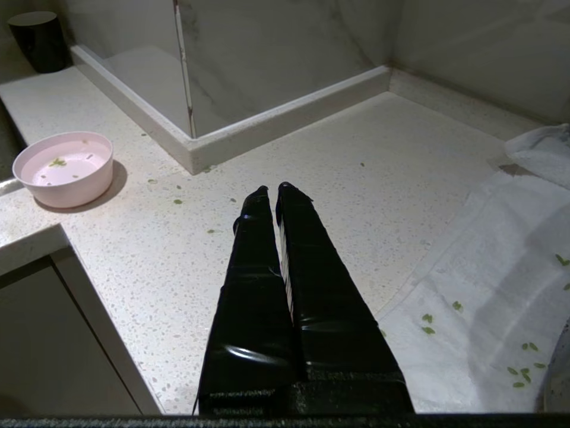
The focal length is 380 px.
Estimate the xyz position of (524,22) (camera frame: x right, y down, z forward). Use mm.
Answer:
(318, -257, 545)

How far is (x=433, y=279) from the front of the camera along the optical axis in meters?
0.40

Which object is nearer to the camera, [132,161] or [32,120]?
[132,161]

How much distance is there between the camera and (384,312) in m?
0.37

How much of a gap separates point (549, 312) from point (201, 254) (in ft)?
1.11

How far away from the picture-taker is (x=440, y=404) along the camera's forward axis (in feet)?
1.01

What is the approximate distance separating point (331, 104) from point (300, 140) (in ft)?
0.32

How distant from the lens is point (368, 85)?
2.218 ft

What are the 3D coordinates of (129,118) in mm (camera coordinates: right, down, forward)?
(-262, -159, 617)

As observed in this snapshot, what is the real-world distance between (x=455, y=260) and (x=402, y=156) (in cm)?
19.2

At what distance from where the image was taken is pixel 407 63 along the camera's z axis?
0.69 m

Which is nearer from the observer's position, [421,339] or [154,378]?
[154,378]

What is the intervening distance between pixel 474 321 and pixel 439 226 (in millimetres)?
124

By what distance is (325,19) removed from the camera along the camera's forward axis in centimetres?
55.0

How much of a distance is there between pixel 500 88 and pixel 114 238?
0.58m

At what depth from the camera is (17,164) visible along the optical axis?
45.1cm

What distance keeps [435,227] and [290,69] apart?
0.29 meters

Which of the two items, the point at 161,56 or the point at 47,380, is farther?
the point at 47,380

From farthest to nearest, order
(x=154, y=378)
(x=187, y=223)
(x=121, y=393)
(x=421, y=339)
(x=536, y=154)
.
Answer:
(x=121, y=393) > (x=536, y=154) > (x=187, y=223) > (x=421, y=339) > (x=154, y=378)

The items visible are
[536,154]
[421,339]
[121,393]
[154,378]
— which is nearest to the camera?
[154,378]

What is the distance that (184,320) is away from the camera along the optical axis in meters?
0.35

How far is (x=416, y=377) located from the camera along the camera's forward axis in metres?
0.32

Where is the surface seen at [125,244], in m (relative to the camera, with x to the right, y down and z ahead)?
(-0.182, 0.034, 0.419)
